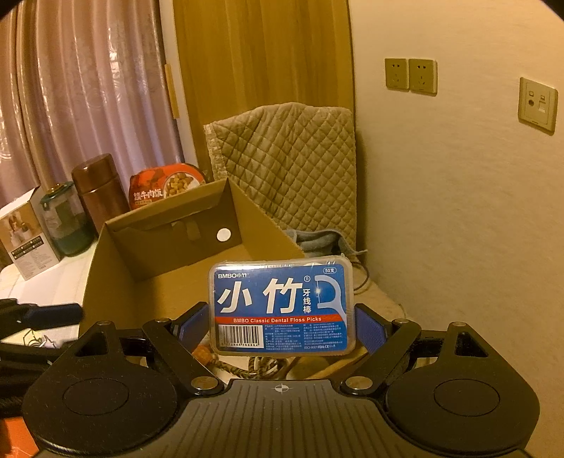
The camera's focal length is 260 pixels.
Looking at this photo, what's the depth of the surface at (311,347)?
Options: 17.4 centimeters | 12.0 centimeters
12.0 centimeters

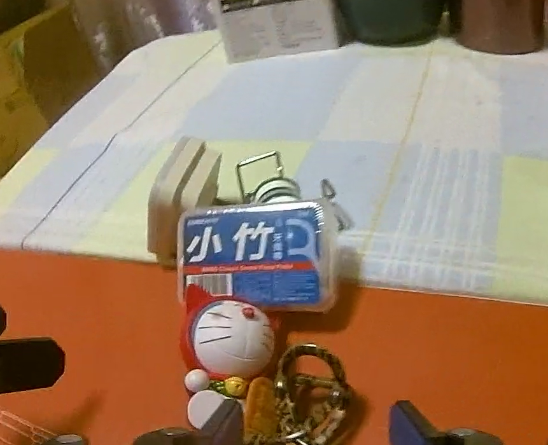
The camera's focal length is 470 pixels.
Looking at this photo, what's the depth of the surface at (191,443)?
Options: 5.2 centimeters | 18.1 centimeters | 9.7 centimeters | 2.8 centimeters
9.7 centimeters

